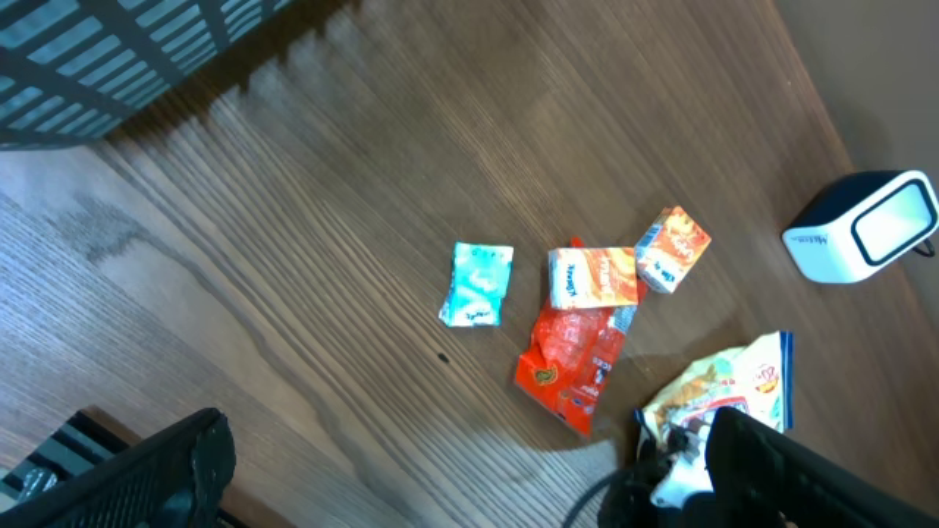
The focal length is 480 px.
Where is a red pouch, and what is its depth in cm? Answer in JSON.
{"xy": [578, 336], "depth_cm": 43.2}
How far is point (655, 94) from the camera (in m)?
0.47
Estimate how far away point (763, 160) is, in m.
0.53
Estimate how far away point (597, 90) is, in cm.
45.4
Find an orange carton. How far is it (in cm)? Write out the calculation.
Pixel: (672, 244)
Opposite edges: (645, 280), (691, 219)
Apparent size = √((691 - 645)² + (280 - 219)²) = 76 px
Real size ≈ 7.5 cm
Depth = focal length · real size / apparent size = 480 · 7.5 / 76 = 47.4 cm
